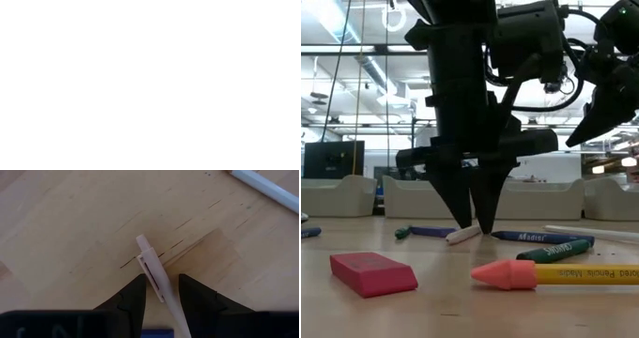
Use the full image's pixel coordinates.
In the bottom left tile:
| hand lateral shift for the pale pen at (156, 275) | left 0.2 inches |
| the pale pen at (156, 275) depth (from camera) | 4.3 inches |
